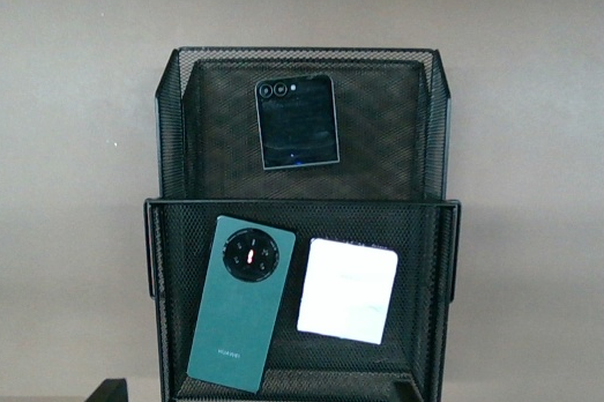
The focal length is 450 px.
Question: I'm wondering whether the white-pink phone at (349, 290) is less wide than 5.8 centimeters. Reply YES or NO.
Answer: NO

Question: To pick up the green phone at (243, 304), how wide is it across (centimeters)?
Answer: 6.8 centimeters

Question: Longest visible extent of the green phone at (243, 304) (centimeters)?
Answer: 15.2 centimeters

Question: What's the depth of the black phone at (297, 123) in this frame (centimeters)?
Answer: 41.9 centimeters

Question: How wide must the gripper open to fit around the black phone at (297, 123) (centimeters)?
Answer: 7.0 centimeters

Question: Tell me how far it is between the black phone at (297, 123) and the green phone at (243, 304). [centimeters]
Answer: 17.4 centimeters

